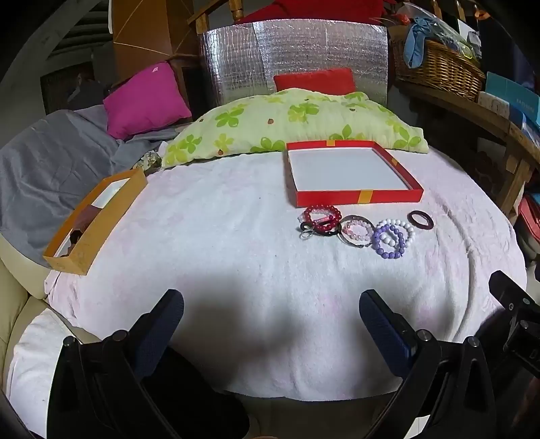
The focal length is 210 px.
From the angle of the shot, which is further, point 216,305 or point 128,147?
point 128,147

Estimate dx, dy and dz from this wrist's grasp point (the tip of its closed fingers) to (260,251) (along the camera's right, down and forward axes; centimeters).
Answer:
(-1.3, -0.6, 17.1)

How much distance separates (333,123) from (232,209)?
1.290 ft

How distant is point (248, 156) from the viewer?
571mm

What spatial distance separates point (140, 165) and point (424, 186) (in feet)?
2.752

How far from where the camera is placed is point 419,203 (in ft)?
1.112

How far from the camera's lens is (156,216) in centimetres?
40.2

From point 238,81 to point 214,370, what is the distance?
1225 mm

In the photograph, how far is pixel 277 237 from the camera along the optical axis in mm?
318

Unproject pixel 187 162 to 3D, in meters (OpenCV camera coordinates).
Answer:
(-0.259, -0.218, 0.587)

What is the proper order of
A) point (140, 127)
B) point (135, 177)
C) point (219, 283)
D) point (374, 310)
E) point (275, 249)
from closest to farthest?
point (374, 310)
point (219, 283)
point (275, 249)
point (135, 177)
point (140, 127)

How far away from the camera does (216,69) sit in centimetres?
85.2

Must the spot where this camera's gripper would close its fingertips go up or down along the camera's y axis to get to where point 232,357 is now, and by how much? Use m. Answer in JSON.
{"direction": "down", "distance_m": 0.115}

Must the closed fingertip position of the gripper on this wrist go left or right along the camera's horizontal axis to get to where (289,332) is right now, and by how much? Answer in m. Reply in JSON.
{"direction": "right", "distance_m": 0.023}

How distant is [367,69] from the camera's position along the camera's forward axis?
744mm

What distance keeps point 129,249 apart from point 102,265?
8.0 cm

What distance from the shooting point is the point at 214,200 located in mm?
411

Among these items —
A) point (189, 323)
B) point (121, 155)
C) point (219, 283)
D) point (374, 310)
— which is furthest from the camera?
point (121, 155)

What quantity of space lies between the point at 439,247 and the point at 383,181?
19.6cm

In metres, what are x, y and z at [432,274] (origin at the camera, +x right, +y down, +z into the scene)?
(0.236, 0.062, 0.227)

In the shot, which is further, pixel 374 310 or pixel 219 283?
pixel 219 283

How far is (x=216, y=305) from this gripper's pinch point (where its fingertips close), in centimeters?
14.8

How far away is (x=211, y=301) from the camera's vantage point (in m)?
0.253

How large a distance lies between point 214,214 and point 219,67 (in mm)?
1002

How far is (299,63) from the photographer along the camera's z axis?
2.647ft

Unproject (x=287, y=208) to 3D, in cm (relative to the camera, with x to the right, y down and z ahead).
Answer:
(3.2, -4.3, 36.9)

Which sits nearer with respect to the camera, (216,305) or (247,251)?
(216,305)
